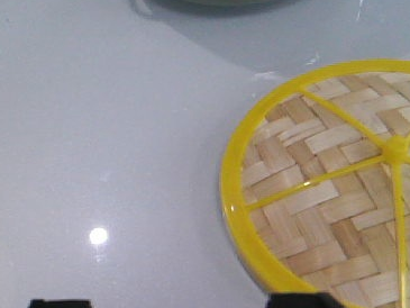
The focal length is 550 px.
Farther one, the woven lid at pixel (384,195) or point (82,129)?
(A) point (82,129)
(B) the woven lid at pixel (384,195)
(A)
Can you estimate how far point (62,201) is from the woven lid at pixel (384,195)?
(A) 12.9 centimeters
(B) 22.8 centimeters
(B)
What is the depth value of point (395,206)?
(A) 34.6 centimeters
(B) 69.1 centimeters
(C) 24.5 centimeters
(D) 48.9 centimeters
(A)
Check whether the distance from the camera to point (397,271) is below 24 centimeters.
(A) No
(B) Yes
(A)
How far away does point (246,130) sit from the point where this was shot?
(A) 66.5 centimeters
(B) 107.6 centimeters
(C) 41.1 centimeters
(C)
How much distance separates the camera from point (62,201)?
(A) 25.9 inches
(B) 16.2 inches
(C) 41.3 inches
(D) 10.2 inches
(B)
